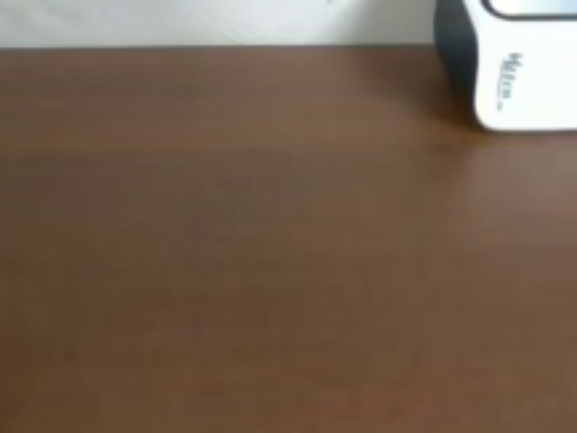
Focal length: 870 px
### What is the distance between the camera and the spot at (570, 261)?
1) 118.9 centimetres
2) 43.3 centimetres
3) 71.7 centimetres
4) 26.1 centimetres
2

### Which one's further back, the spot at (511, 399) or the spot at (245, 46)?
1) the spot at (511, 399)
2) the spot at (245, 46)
2

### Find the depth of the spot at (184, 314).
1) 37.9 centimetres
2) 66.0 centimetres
1

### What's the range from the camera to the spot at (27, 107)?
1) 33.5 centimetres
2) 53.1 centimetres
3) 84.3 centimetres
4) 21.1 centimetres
2

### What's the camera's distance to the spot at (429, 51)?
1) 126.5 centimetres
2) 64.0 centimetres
2

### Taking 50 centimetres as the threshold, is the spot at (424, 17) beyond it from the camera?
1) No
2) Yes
2

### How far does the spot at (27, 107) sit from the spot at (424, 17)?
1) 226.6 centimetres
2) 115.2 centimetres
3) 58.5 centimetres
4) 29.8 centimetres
4

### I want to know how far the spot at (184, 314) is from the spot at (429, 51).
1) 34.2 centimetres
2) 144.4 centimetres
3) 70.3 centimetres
1

